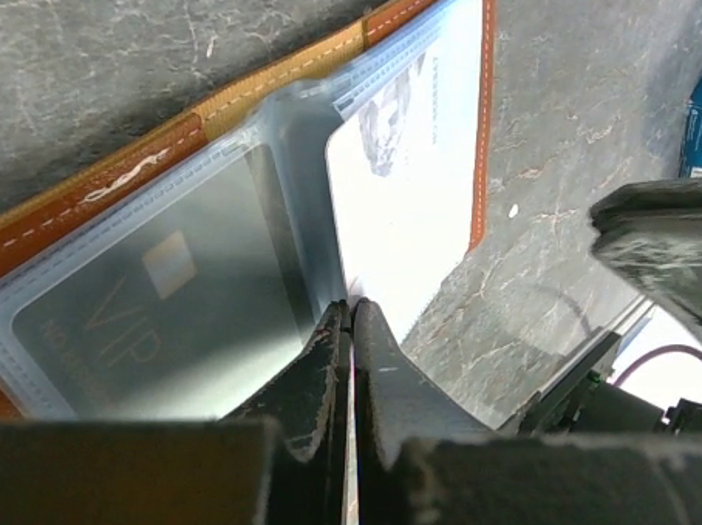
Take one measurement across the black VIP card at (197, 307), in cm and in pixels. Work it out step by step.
Real span ~ 5.4 cm
Edges: (67, 399), (291, 242)
Span in pixels = sqrt((291 - 67)**2 + (399 - 242)**2) = 274 px
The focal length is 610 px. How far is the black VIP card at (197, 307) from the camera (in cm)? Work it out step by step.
Distance = focal length * real span / span in pixels = 610 * 5.4 / 274 = 12.0 cm
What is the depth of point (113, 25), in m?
0.094
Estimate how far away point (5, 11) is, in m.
0.081
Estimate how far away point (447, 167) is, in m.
0.174
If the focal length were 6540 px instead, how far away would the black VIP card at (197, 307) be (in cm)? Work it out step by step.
Distance = focal length * real span / span in pixels = 6540 * 5.4 / 274 = 128.9 cm
